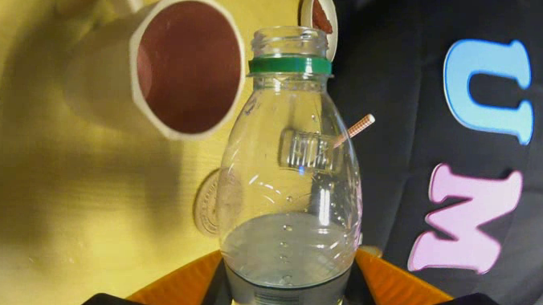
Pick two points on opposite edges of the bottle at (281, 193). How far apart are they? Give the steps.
Real size: about 5.6 cm
Opposite edges: (218, 193), (361, 193)
Size in the image = 361 - 218 = 143 px
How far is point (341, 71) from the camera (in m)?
0.711
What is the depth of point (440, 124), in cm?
60.3
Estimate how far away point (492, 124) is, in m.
0.547
